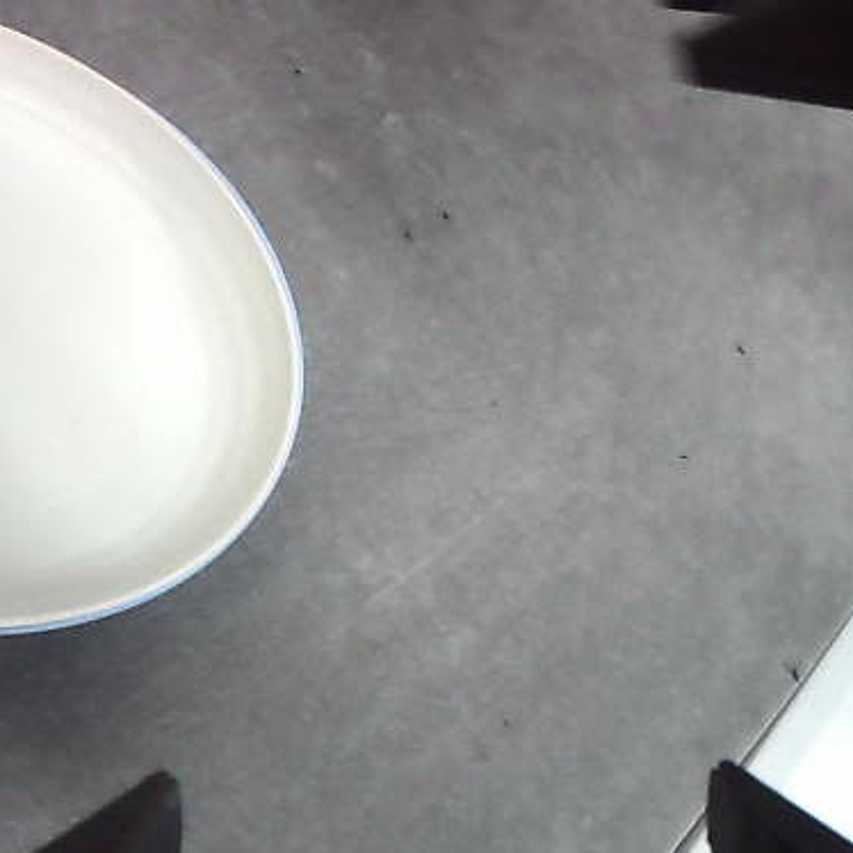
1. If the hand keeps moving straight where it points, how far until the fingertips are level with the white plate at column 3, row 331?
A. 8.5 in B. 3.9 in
A
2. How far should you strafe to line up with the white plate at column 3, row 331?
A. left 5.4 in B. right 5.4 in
A
